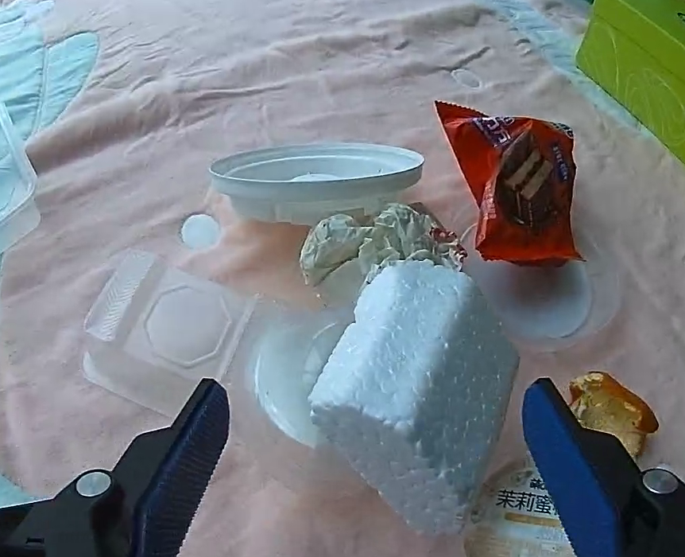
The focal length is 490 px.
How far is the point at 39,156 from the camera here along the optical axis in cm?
23.4

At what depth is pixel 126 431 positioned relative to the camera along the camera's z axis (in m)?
0.167

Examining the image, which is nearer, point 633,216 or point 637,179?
point 633,216

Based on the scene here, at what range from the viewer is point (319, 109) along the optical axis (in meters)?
0.289

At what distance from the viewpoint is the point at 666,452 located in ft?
0.613

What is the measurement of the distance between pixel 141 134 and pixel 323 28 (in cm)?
17.9

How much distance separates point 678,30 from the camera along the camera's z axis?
29.7cm

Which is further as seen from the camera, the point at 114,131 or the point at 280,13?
the point at 280,13

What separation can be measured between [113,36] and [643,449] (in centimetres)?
43.2

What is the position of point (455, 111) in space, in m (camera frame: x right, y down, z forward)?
(0.058, -0.087, 0.240)

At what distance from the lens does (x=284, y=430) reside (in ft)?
0.465

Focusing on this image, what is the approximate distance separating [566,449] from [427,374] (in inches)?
1.59

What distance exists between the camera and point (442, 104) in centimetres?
24.2

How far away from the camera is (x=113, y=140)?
25.0cm

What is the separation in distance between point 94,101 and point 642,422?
34.5 cm

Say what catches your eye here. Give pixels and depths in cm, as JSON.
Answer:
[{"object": "round cup lid", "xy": [533, 547], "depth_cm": 13.9}]

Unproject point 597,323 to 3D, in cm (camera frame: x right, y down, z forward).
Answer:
(12.9, 2.4, 22.5)

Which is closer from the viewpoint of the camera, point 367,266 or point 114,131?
point 367,266
